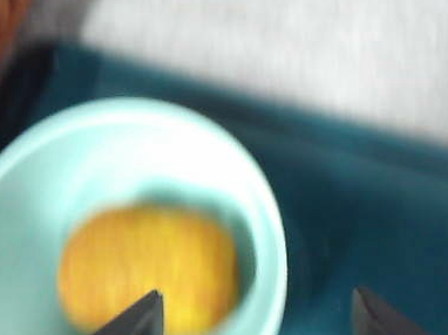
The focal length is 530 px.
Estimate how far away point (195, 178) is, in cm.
22.0
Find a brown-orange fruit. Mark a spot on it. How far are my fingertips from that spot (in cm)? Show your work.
Where the fingertips would meet: at (259, 306), depth ~ 12.3 cm
Brown-orange fruit: at (146, 269), depth ~ 19.1 cm
Ahead = object depth - fingertip depth = 19.1 - 12.3 = 6.8 cm
Right of the fingertips ~ -4.1 cm
Down from the fingertips ~ 0.3 cm
Total distance = sqrt(ahead**2 + right**2 + down**2) = sqrt(6.8**2 + (-4.1)**2 + 0.3**2) = 7.9 cm
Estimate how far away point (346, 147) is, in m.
0.24
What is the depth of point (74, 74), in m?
0.26
